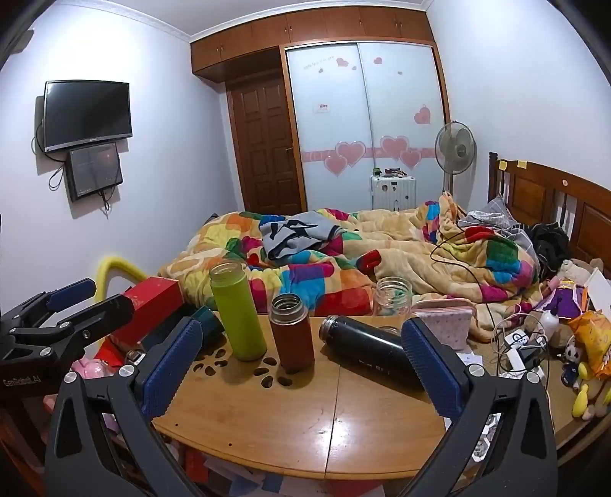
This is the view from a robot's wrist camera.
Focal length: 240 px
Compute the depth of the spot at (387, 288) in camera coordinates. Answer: around 37 centimeters
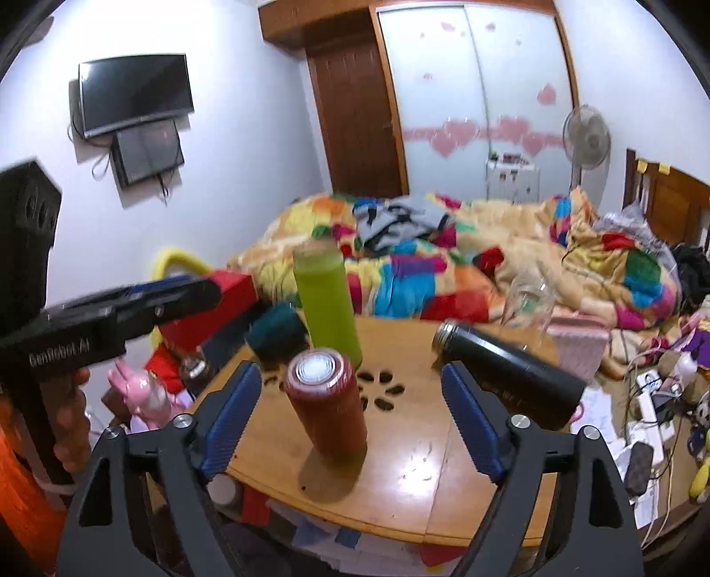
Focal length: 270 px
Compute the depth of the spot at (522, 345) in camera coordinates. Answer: around 31 centimeters
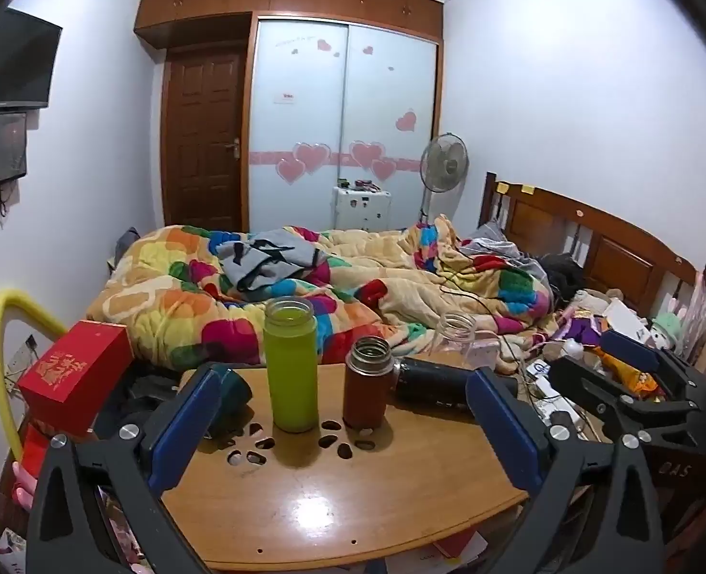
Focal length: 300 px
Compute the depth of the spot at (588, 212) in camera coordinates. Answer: around 101 centimeters
